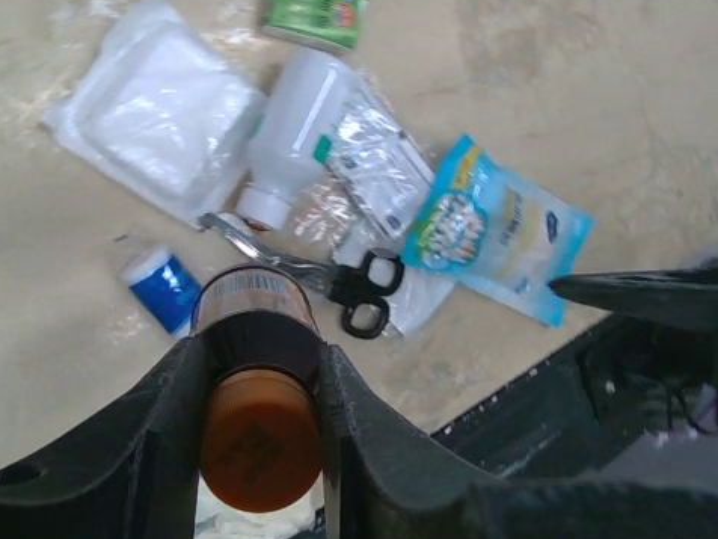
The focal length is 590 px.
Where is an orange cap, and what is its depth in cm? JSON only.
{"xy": [260, 441], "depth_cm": 12.5}
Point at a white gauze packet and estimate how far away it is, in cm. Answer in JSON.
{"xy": [162, 115], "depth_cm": 31.3}
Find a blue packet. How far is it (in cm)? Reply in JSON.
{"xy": [490, 230], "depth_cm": 41.6}
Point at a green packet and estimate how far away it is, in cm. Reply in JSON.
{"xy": [312, 11], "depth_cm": 34.3}
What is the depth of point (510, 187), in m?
0.424
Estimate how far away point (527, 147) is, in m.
0.444
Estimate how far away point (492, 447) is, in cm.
45.9
